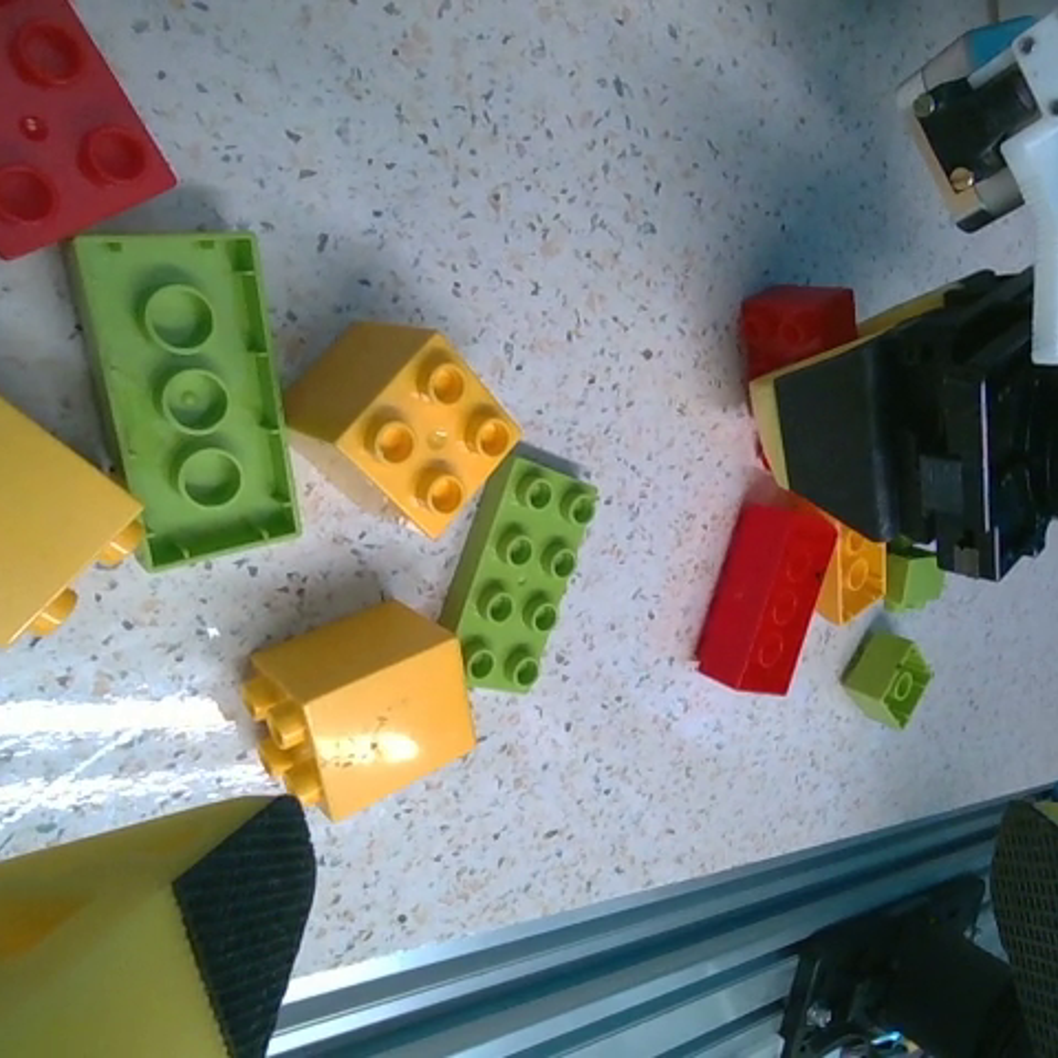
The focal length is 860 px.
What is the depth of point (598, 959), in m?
0.32
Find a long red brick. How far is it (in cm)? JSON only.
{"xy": [772, 596], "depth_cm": 29.8}
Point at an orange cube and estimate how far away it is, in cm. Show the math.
Position in the image: (358, 706)
Opposite edges: (261, 751), (464, 670)
Span in the image = √((464 - 261)² + (751 - 670)²) = 219 px
Physical span ≈ 4.9 cm
Depth = focal length × physical span / span in the image = 860 × 4.9 / 219 = 19.2 cm
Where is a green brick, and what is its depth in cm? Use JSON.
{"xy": [519, 576], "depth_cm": 23.6}
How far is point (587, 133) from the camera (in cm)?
23.0
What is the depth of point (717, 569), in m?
0.31
